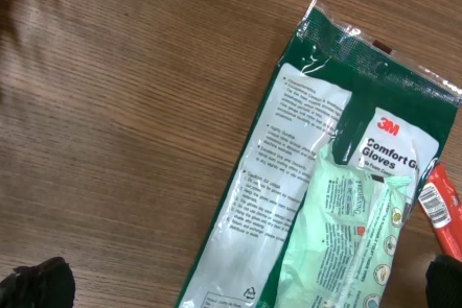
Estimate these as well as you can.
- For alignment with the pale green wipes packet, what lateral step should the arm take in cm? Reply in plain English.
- My estimate is 5.4 cm right.
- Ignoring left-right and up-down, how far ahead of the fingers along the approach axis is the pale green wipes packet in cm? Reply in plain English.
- About 8.5 cm.
